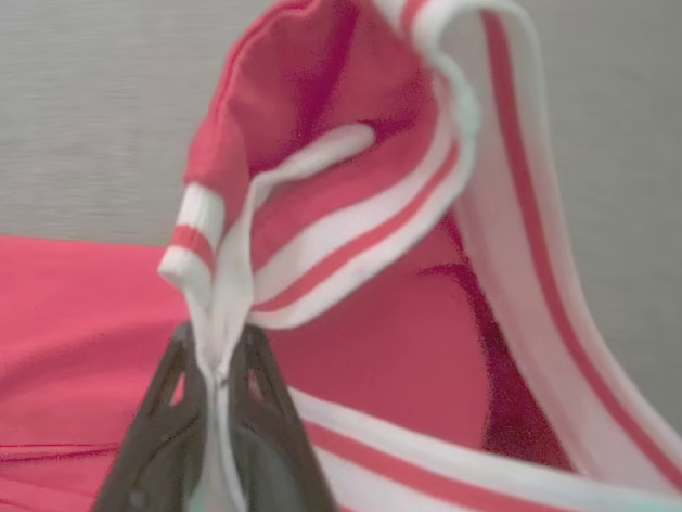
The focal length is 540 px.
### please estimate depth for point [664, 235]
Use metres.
0.255

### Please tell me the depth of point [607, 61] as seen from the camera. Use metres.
0.305

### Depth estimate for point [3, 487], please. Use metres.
0.157

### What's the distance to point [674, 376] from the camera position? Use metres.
0.227

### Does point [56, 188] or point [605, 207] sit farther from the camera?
point [605, 207]

